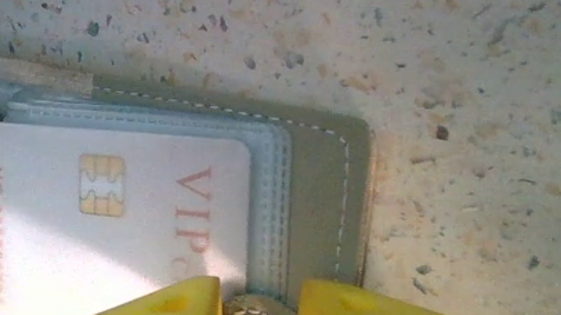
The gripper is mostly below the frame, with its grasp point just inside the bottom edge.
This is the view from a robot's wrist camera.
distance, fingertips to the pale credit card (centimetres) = 3.6
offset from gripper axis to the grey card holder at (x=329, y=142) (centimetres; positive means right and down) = 1.1, -2.7
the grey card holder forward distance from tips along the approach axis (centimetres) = 1.0
